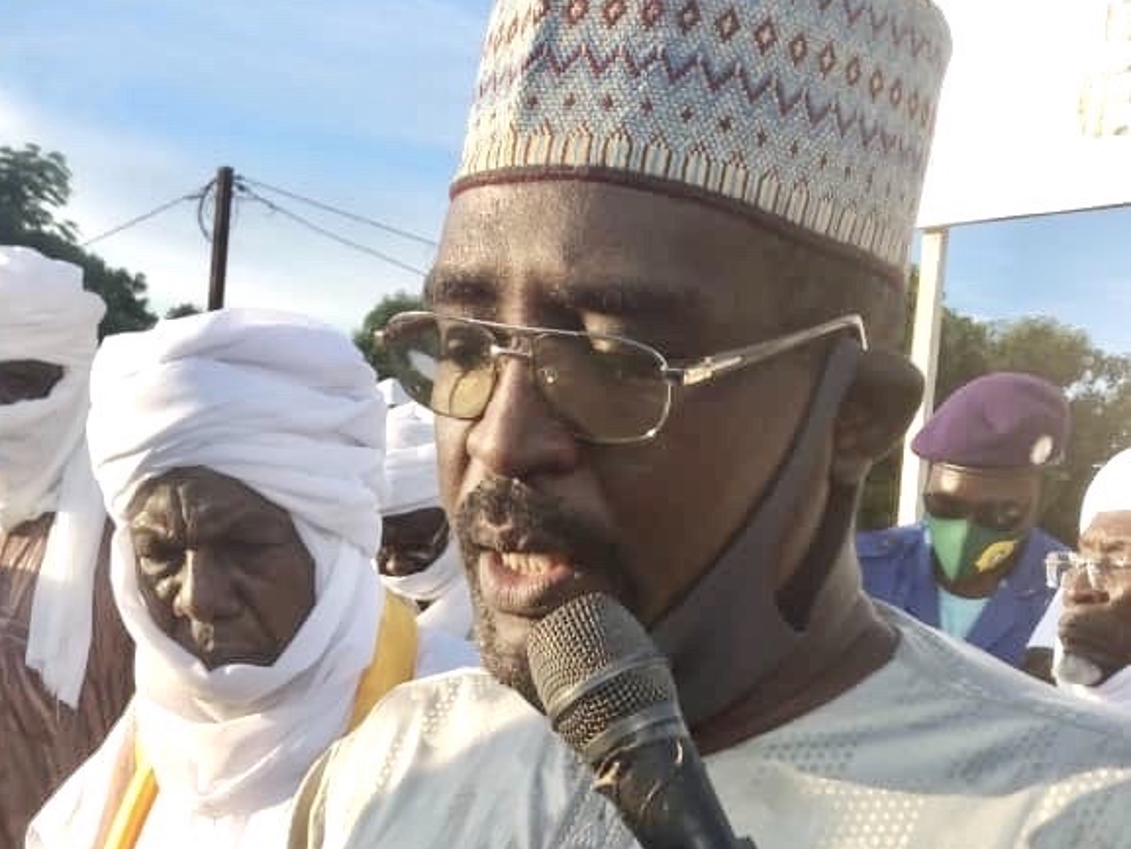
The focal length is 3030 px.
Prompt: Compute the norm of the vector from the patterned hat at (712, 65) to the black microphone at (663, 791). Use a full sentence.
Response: The patterned hat at (712, 65) and the black microphone at (663, 791) sit about 30.3 cm from each other.

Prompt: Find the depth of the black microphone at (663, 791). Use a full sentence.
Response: The camera is separated from the black microphone at (663, 791) by 106.9 cm.

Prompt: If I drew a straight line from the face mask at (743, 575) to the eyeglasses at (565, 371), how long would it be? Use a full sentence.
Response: As the crow flies, the face mask at (743, 575) to the eyeglasses at (565, 371) is 10.4 cm.

